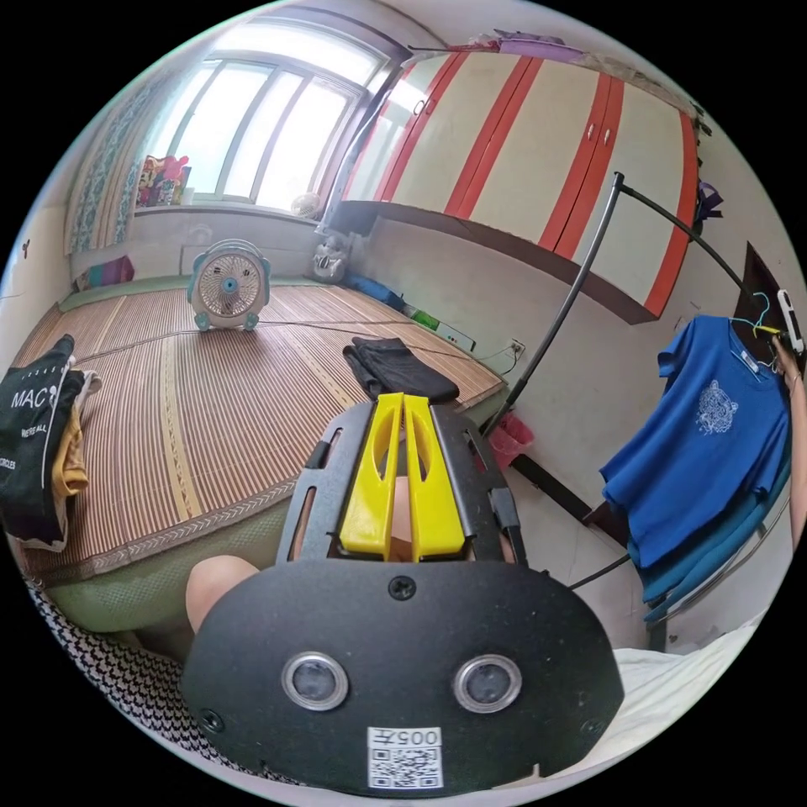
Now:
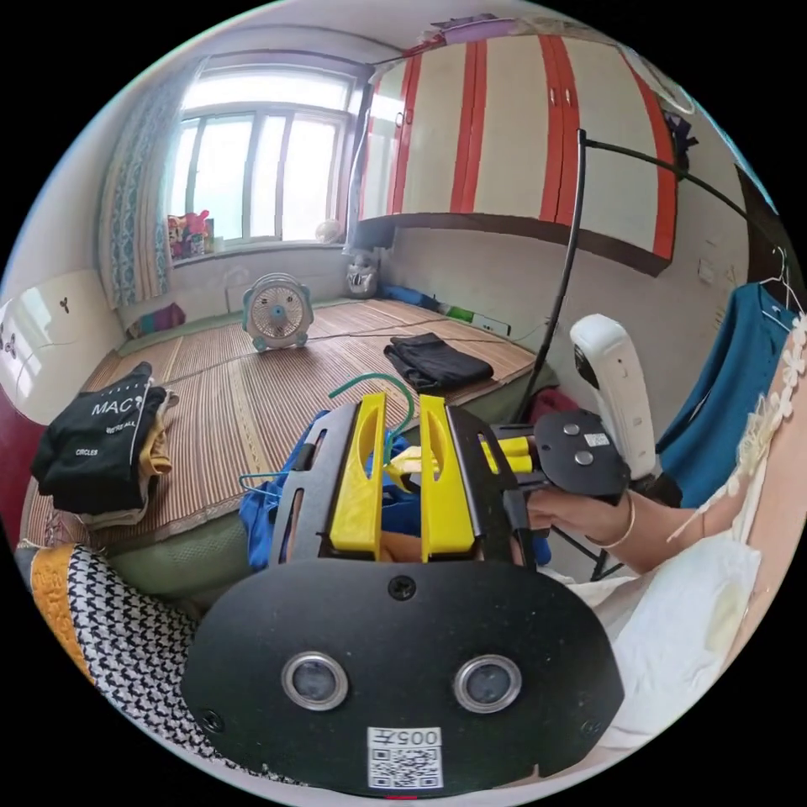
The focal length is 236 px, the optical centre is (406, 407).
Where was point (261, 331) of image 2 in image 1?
[206, 305]
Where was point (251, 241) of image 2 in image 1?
[223, 199]
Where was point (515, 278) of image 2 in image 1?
[490, 295]
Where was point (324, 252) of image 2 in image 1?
[296, 226]
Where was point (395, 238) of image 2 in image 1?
[374, 227]
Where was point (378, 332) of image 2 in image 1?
[338, 326]
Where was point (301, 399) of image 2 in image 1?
[240, 401]
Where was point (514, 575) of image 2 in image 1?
on the gripper
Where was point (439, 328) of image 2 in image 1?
[403, 332]
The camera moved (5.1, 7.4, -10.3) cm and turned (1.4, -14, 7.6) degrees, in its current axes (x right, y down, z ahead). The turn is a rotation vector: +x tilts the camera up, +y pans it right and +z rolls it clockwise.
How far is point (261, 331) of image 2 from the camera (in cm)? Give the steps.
Match in image 1: (206, 305)
Lens distortion: too large to triangulate
Depth by eye: about 91.5 cm
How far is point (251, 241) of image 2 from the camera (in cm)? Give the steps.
Match in image 1: (223, 199)
Lens distortion: too large to triangulate
Depth by eye: about 154.0 cm
